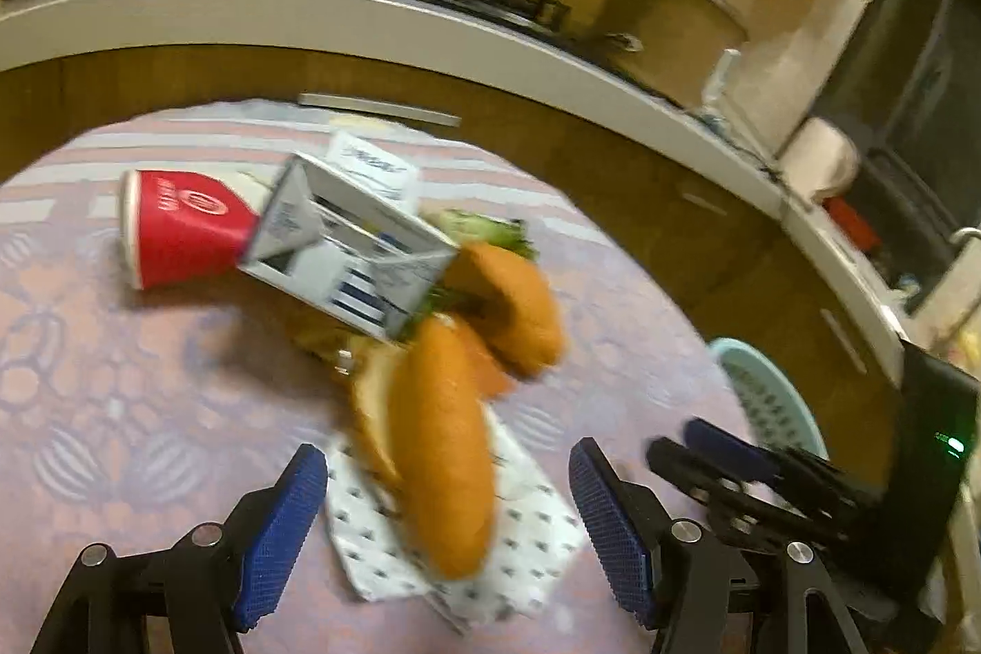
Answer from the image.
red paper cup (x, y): x=182, y=230
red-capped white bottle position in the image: red-capped white bottle not found
